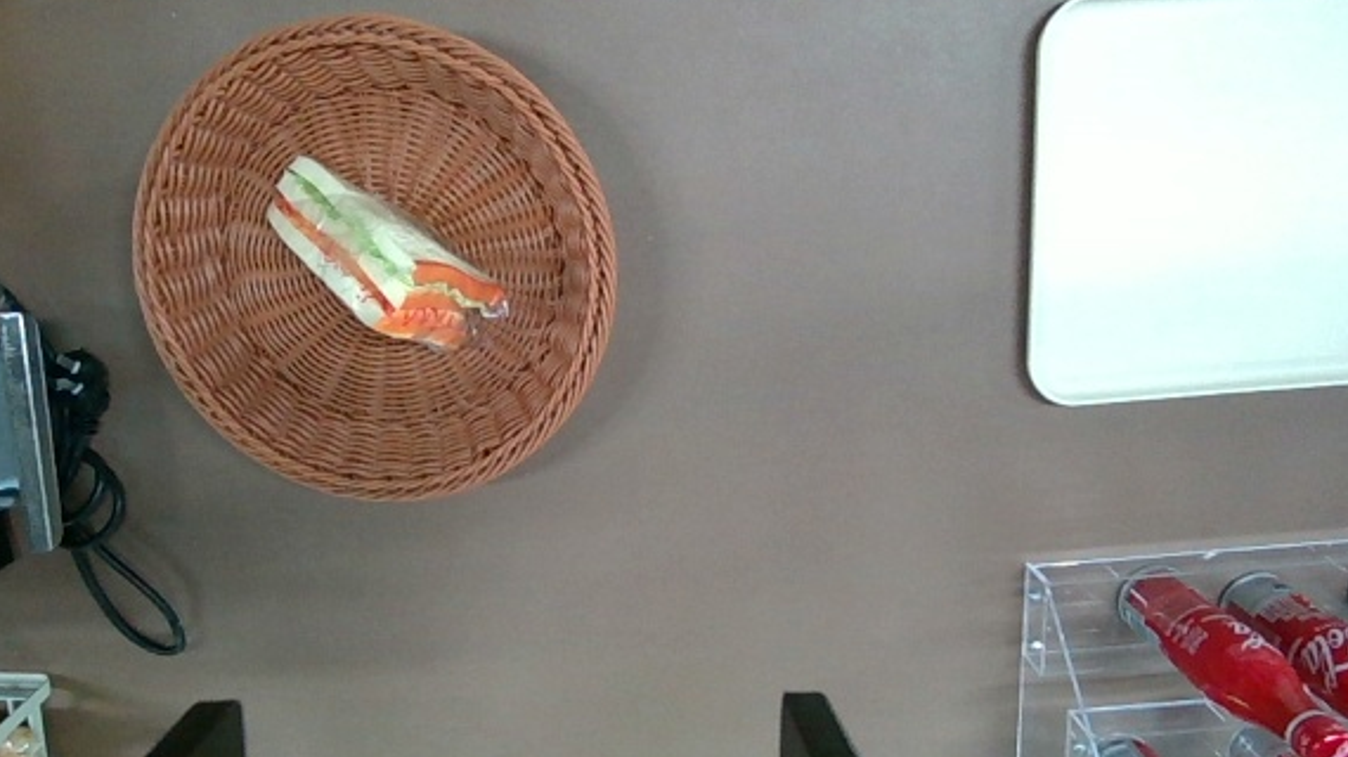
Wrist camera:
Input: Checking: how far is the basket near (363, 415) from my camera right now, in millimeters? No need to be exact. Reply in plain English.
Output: 620mm, roughly.
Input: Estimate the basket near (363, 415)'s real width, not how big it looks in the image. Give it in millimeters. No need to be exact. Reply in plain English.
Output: Around 288mm across.
